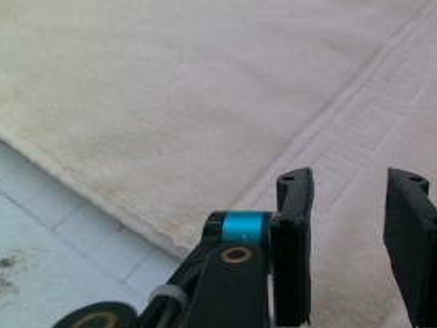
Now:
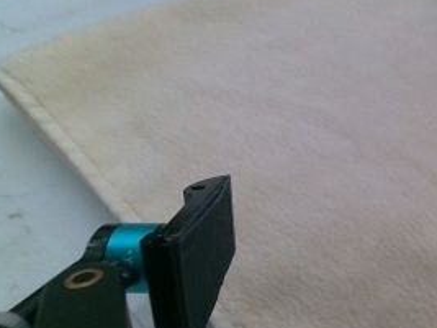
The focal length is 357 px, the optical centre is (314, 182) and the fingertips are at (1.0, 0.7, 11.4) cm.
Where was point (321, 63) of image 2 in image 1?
[163, 1]
